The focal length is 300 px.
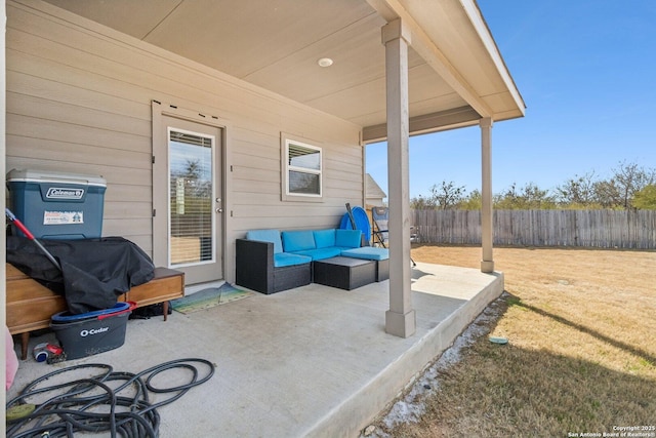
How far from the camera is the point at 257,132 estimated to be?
4387 millimetres

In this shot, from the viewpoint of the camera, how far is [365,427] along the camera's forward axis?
1.69 meters

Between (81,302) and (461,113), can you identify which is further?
(461,113)

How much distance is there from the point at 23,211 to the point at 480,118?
5.71m

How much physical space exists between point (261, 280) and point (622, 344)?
3.70 meters

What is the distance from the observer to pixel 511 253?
880cm

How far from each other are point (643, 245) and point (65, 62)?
13889mm

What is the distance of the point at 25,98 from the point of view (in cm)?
257

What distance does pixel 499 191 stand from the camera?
574 inches

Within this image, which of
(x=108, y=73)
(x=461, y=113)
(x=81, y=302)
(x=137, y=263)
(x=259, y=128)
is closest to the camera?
(x=81, y=302)

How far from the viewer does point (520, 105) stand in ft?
15.0

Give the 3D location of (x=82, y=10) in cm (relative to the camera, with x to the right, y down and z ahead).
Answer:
(-221, -187, 273)

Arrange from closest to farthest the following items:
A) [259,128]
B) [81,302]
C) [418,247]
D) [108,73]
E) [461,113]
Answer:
1. [81,302]
2. [108,73]
3. [259,128]
4. [461,113]
5. [418,247]

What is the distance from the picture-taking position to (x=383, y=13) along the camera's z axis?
95.9 inches

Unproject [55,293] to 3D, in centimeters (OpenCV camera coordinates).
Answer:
(-187, 52, 209)

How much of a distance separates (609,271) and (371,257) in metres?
5.59

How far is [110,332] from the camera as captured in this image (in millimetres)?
2113

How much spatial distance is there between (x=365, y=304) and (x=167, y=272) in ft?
6.54

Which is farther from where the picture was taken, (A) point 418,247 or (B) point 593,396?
(A) point 418,247

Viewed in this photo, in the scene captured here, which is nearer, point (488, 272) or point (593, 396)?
point (593, 396)

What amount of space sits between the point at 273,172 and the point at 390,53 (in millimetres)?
2582

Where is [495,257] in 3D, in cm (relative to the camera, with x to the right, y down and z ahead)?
(452, 105, 820)

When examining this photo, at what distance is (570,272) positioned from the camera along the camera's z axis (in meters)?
6.19
